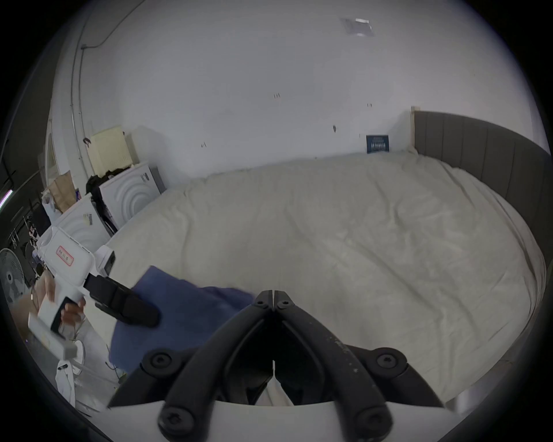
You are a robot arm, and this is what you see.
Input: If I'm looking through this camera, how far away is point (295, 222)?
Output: 41.6 cm
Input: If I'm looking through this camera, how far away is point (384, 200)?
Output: 40.7 cm
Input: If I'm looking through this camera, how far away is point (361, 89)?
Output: 73.6 cm
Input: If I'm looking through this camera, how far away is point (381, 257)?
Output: 26.5 cm
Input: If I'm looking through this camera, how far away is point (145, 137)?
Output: 110.7 cm
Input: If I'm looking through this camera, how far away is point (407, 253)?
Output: 25.2 cm
